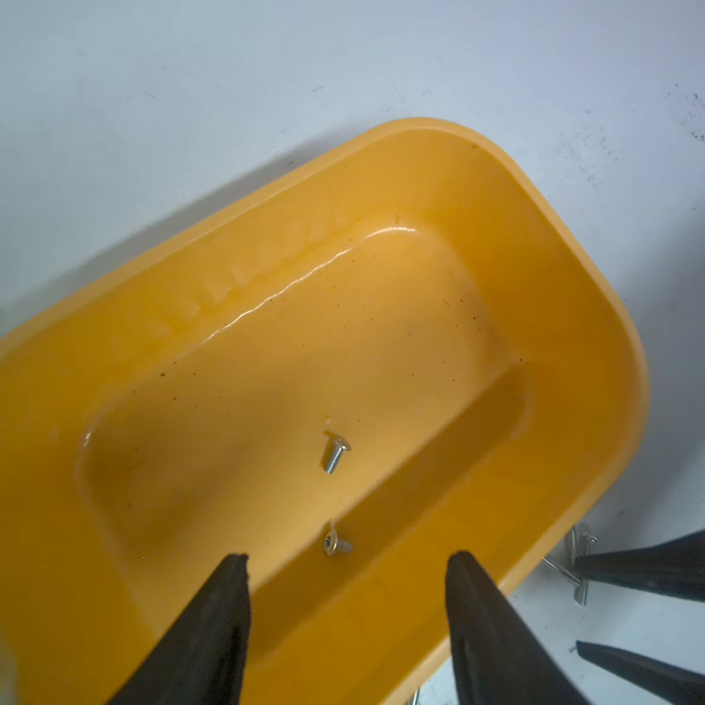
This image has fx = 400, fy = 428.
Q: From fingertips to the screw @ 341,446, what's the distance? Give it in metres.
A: 0.100 m
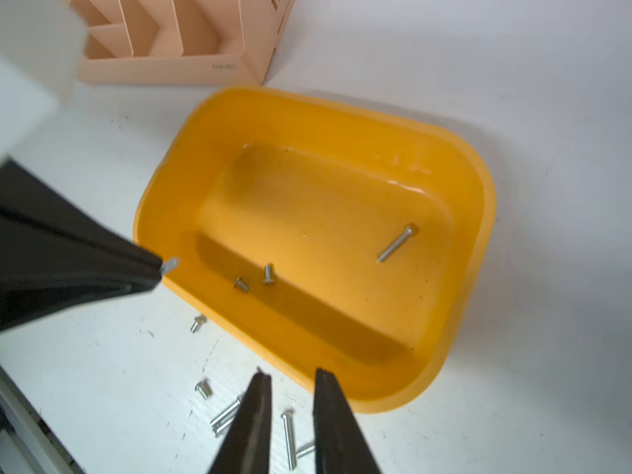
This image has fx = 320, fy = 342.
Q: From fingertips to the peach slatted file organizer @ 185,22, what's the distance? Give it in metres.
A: 0.366 m
